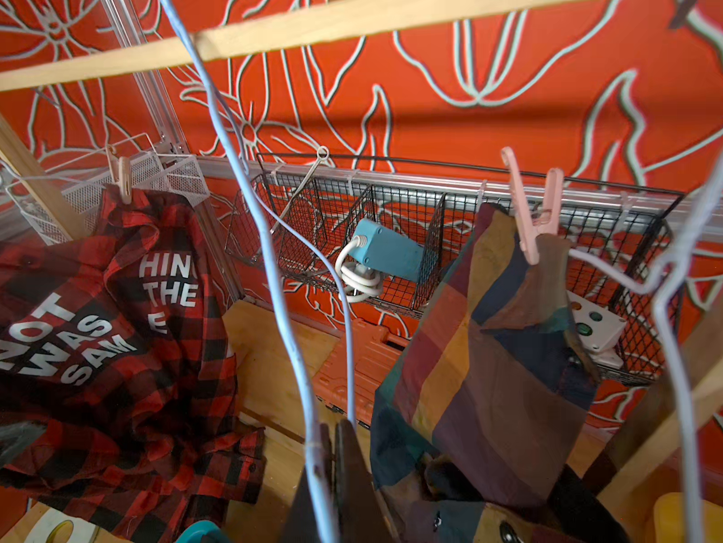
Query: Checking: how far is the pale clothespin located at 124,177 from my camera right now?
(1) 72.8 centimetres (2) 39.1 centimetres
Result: (2)
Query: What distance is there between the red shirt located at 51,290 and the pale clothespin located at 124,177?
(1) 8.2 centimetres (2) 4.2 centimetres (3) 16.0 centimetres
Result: (3)
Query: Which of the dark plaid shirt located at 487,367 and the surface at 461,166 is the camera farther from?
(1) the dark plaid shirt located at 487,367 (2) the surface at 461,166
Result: (2)
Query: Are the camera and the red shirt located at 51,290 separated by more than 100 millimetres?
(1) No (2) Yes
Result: (2)
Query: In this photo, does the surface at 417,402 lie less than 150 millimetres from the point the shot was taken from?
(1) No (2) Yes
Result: (1)
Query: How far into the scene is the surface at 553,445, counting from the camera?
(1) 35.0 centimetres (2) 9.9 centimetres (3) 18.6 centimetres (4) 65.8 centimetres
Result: (3)
